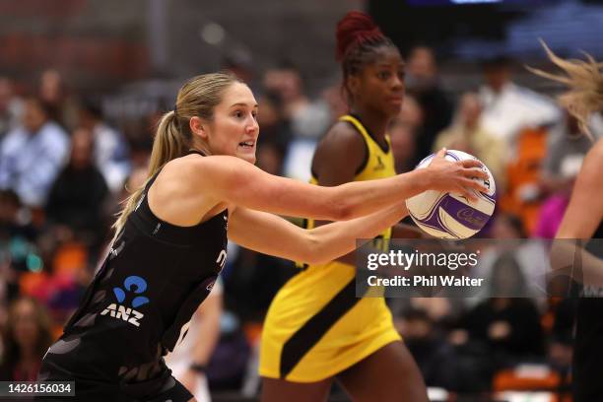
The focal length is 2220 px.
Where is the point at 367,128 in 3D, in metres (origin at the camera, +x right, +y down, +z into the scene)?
(0.31, -0.34, 10.37)

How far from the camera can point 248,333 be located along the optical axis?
61.8ft

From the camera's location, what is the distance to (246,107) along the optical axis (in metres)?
8.37

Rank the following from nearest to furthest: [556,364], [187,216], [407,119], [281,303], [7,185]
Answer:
[187,216]
[281,303]
[556,364]
[407,119]
[7,185]

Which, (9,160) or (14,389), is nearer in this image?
(14,389)

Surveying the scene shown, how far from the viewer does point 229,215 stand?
8906mm

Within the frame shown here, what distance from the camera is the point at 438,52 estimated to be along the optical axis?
2106cm

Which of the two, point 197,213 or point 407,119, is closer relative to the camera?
point 197,213

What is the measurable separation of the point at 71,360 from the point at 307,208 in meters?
1.01

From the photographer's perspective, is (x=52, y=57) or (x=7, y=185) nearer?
(x=7, y=185)

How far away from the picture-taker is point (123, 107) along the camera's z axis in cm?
2553

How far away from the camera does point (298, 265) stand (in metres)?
10.4

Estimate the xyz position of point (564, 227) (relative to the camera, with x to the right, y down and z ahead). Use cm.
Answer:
(98, 10, 827)

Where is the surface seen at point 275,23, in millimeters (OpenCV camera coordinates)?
(-307, -2092, 26172)

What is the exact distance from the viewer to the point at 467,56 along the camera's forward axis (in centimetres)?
2117

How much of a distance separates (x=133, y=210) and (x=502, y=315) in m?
8.10

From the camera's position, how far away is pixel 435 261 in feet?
27.4

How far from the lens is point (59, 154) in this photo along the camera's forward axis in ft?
76.3

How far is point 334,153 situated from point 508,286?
1.63 meters

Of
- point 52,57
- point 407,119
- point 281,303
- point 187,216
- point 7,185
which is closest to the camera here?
point 187,216

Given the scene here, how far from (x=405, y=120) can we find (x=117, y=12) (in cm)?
1069

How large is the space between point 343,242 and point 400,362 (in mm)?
1315

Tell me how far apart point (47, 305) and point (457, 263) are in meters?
11.6
